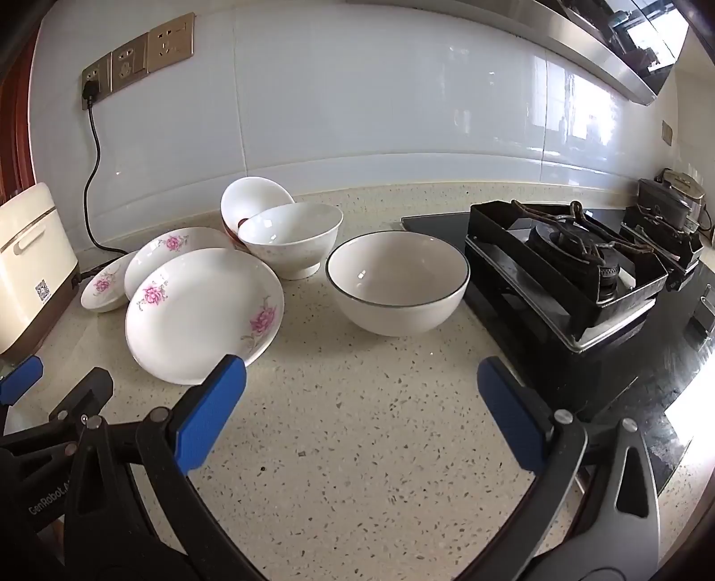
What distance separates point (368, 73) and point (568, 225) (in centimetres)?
35.4

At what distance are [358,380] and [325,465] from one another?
69mm

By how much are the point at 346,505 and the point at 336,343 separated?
13.0 centimetres

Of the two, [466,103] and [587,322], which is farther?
[466,103]

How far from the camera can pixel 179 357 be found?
0.194 metres

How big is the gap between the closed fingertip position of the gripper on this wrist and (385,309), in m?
0.044

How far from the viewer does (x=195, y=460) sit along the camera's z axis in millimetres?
55

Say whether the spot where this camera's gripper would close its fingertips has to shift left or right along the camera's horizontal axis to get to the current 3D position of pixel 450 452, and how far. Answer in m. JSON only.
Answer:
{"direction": "right", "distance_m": 0.054}

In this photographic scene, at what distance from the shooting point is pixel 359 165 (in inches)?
16.56

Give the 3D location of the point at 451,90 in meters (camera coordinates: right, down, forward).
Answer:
(0.153, -0.320, 0.370)

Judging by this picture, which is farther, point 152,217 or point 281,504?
point 152,217

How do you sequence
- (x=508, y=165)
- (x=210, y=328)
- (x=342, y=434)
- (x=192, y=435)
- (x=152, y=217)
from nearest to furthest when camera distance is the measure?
1. (x=192, y=435)
2. (x=342, y=434)
3. (x=210, y=328)
4. (x=152, y=217)
5. (x=508, y=165)

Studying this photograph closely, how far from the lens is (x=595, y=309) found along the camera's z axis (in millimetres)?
152

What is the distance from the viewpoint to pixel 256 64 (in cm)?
29.3

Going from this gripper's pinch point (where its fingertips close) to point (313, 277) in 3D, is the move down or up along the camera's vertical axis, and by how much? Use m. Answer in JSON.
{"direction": "up", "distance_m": 0.039}

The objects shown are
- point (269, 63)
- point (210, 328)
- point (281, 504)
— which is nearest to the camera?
point (281, 504)

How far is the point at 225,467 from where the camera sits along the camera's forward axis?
0.130m

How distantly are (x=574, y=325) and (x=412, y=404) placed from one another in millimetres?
151

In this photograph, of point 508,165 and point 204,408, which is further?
point 508,165

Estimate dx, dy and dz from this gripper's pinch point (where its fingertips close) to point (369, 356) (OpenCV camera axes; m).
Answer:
(0.005, 0.023, 0.080)

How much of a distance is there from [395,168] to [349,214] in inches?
4.35

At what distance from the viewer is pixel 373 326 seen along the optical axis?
0.186 metres

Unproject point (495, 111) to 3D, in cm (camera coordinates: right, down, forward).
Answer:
(25.0, -31.3, 39.9)

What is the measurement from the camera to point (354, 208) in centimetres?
44.4

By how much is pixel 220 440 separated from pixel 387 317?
143 mm

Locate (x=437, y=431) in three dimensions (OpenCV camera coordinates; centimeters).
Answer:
(4.9, 9.8, 15.4)

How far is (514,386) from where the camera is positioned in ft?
0.242
